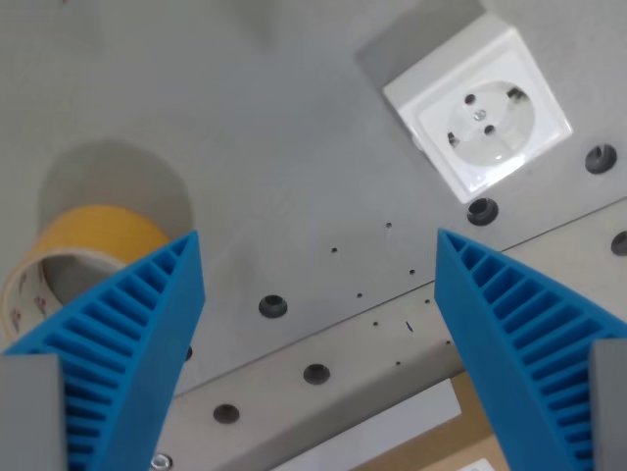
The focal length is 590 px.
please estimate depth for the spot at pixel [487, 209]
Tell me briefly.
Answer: About 35.1 cm from the camera.
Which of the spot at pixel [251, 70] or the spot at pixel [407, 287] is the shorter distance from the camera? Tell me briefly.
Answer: Going with the spot at pixel [251, 70].
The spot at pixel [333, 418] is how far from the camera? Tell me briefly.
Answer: It's 41.8 cm away.
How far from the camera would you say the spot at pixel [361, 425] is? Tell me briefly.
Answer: Maybe 41.4 cm.
